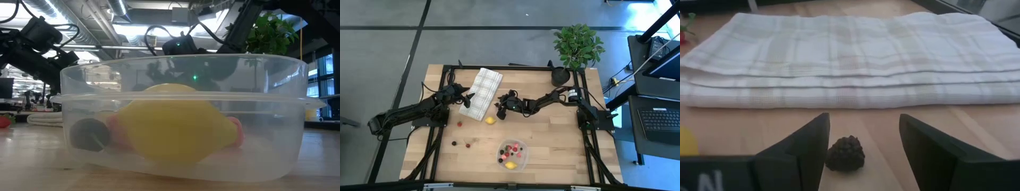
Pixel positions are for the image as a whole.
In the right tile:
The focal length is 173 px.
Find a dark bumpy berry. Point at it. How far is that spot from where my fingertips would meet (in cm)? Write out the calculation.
Where the fingertips would meet: at (865, 123), depth ~ 10.9 cm
Dark bumpy berry: at (845, 154), depth ~ 10.8 cm
Forward = object depth - fingertip depth = 10.8 - 10.9 = -0.1 cm
Right of the fingertips ~ -1.3 cm
Down from the fingertips ~ 1.9 cm
Distance = sqrt(forward**2 + right**2 + down**2) = sqrt((-0.1)**2 + (-1.3)**2 + 1.9**2) = 2.3 cm
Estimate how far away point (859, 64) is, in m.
0.172
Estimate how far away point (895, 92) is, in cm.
15.3
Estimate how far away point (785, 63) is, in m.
0.169
